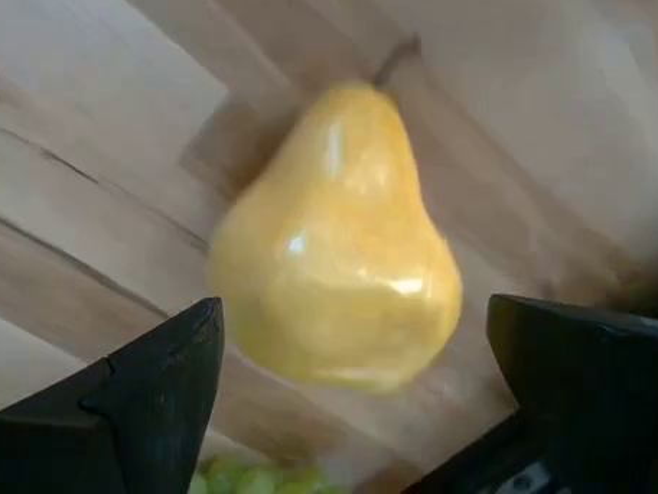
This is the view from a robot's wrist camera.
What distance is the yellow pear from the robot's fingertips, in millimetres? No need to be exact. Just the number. 11
